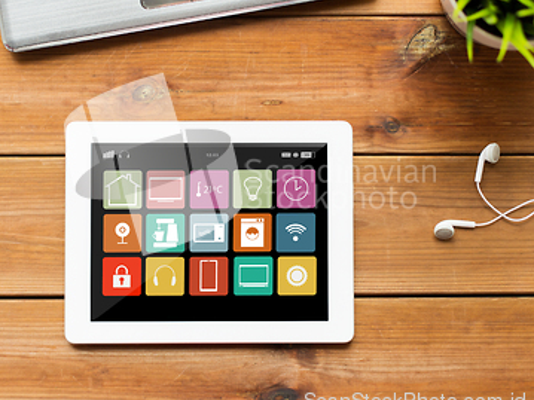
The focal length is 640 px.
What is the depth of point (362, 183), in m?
0.552
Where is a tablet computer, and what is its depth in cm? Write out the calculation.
Position in the image: (208, 232)
Opposite edges: (66, 235), (351, 229)
Span in pixels = √((351 - 66)² + (235 - 229)²) = 285 px
Real span ≈ 24.1 cm
Distance from the camera = focal length × real span / span in pixels = 640 × 24.1 / 285 = 54.1 cm
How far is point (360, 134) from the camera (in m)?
0.554
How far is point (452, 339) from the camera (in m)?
0.551
